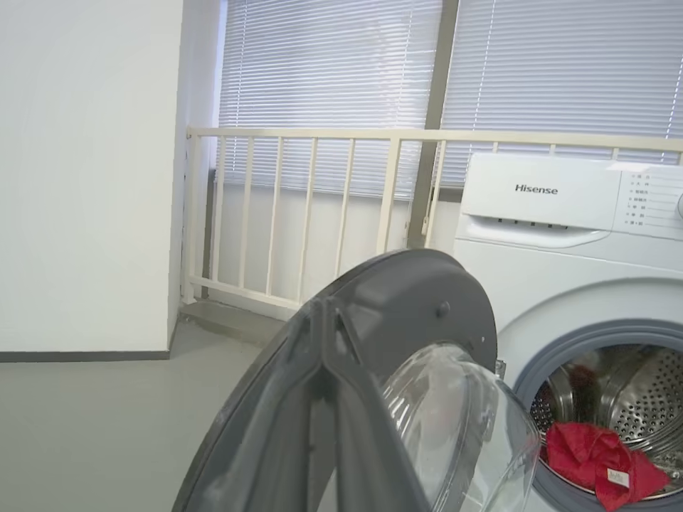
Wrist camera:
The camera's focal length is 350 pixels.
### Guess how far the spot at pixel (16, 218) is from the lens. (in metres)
Approximately 1.161 metres

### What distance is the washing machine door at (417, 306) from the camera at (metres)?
Approximately 0.264 metres

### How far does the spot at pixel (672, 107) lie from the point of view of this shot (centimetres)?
Approximately 108.0 centimetres

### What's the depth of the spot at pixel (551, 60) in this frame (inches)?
Approximately 46.8 inches

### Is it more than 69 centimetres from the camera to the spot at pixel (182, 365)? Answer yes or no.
Yes

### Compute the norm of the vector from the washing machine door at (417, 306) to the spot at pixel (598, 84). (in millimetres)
Approximately 1359 millimetres

